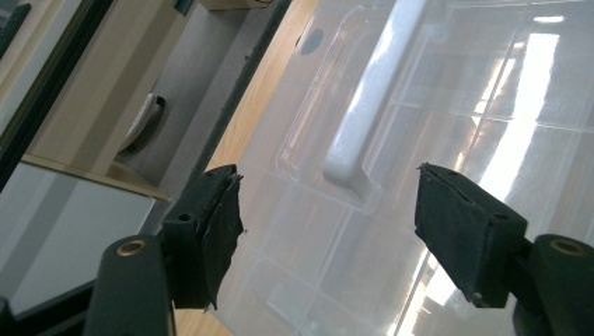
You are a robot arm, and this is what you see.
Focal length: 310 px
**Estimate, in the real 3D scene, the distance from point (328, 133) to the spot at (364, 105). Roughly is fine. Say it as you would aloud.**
two hundred eighty-two millimetres

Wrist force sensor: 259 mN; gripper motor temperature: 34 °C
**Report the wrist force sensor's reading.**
259 mN

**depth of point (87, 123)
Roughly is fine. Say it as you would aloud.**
one thousand one hundred eighty-eight millimetres

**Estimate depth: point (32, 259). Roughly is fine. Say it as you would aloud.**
one thousand one hundred fifty-two millimetres

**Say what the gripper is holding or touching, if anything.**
The gripper doesn't appear to be holding anything; its fingers are open.

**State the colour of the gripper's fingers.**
Black

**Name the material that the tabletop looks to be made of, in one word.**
Wood

